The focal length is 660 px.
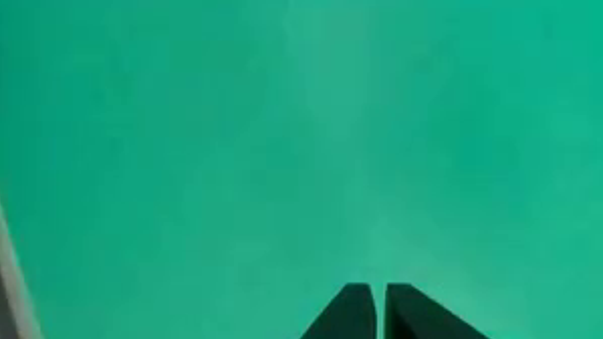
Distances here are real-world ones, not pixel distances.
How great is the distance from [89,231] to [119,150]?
0.142 ft

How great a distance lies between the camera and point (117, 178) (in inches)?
12.60

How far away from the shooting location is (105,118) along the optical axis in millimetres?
319

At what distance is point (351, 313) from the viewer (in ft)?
0.30

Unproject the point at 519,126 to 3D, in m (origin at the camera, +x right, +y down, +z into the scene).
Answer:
(0.097, -0.019, 0.288)

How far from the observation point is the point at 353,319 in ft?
0.29

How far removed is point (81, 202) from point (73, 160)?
2.1 centimetres

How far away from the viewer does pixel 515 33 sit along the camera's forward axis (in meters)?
0.29

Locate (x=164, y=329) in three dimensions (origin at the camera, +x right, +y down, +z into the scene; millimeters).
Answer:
(-67, 79, 322)

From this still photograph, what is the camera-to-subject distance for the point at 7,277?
332 millimetres

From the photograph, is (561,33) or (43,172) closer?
(561,33)

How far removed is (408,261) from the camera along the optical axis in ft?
0.98

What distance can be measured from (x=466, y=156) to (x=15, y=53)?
22.0 centimetres

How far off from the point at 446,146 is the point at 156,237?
5.68 inches

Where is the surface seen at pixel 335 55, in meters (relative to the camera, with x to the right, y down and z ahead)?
(0.016, -0.051, 0.300)

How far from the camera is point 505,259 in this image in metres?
0.29

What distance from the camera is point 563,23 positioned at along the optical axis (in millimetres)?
283

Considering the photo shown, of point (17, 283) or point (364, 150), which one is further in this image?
point (17, 283)

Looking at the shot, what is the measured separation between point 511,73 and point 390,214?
8.2cm
